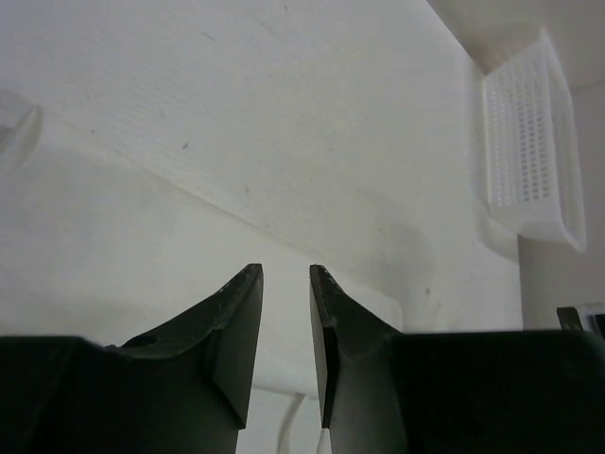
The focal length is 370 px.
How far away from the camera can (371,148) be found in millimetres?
390

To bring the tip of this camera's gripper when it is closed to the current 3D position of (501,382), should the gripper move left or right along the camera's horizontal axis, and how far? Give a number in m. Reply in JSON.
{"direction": "right", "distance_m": 0.023}

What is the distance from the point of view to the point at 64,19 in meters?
0.197

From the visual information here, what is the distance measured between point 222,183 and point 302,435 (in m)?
0.201

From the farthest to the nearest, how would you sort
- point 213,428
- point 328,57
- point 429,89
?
point 429,89, point 328,57, point 213,428

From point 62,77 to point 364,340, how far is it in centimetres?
20.9

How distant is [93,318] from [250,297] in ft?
0.384

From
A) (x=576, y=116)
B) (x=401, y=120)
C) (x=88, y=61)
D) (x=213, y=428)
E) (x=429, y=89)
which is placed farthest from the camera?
(x=576, y=116)

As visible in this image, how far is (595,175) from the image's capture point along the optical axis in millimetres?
707

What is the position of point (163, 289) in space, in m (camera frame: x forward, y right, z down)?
(0.219, -0.079, 0.034)

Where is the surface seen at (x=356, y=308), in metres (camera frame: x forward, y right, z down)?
(0.097, 0.016, 0.020)

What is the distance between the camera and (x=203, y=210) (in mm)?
243

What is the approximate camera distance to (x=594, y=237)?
2.254 ft

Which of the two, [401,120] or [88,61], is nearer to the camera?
[88,61]

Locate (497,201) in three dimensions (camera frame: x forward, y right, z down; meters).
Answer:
(0.606, 0.335, -0.050)

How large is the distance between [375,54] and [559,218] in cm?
35.7

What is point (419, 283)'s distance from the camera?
432mm

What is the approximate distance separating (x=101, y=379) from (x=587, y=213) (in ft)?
2.907

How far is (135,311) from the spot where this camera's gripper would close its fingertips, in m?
0.106

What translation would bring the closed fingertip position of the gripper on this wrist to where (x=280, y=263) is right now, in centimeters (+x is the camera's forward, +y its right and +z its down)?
(13.5, -0.7, 0.7)

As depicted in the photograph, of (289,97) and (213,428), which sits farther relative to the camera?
(289,97)

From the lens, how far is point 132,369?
0.142 feet

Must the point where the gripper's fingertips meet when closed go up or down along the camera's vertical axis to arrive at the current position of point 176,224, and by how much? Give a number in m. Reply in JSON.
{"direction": "up", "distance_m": 0.021}

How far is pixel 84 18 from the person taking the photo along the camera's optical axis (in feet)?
0.667

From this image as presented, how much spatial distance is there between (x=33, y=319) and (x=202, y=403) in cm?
15.5

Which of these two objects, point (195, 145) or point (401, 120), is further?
point (401, 120)

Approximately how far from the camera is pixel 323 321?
0.089 meters
